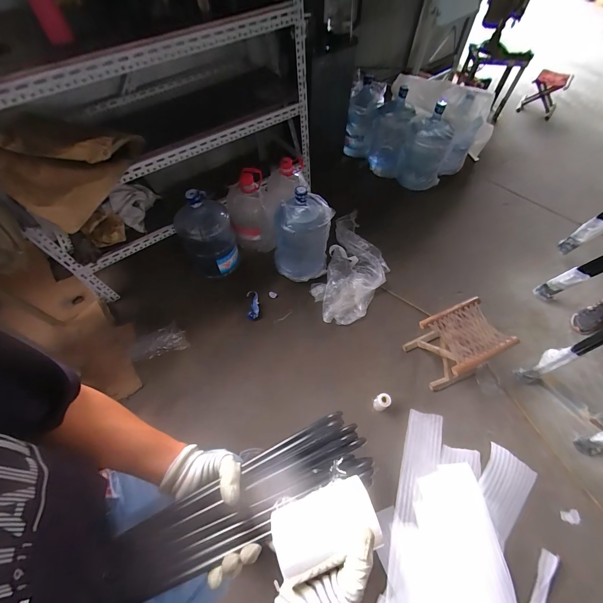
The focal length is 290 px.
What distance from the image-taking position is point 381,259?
156.6 cm

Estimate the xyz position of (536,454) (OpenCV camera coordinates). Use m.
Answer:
(0.899, 0.588, 1.102)

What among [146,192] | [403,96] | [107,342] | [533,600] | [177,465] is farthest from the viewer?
[403,96]

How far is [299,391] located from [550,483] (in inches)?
39.95

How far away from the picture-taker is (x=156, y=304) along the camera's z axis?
1491 millimetres

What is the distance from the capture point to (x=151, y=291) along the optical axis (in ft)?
4.898

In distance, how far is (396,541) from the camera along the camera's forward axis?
38.89 inches

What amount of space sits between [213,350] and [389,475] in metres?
0.927

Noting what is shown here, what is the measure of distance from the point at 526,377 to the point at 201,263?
1546 millimetres

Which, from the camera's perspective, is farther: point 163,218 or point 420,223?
point 420,223

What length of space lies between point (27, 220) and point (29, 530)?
3.989 feet

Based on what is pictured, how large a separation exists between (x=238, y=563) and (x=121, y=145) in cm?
133.1

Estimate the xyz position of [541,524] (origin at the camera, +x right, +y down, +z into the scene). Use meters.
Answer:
(0.851, 0.792, 1.021)

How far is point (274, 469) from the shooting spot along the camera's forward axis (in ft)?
1.196

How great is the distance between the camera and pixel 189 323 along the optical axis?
1461 millimetres

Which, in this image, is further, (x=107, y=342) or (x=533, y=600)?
(x=107, y=342)

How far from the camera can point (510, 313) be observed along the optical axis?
4.789 ft

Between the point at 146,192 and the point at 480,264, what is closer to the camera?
the point at 146,192

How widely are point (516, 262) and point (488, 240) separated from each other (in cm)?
20.1

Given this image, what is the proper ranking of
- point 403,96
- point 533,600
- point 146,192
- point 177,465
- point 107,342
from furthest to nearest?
point 403,96 → point 107,342 → point 146,192 → point 533,600 → point 177,465

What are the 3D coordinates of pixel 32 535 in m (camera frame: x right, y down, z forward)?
(-0.185, 0.161, 0.198)

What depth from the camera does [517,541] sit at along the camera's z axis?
0.990 metres

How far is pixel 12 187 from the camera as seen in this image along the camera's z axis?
959 mm
